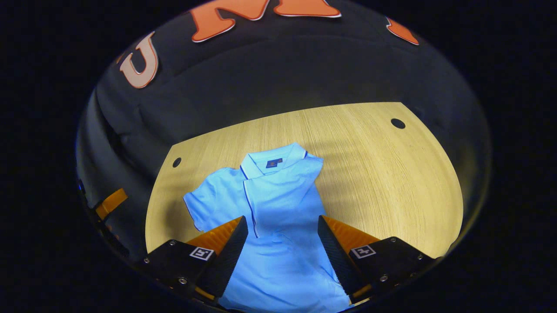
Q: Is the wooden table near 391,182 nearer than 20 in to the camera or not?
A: Yep.
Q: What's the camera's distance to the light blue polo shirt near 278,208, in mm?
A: 264 mm.
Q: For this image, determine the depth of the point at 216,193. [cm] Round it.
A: 33 cm.
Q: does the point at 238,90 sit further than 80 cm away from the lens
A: Nope.
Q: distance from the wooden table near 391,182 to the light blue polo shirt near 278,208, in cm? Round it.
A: 26 cm.
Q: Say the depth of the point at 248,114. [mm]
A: 459 mm.
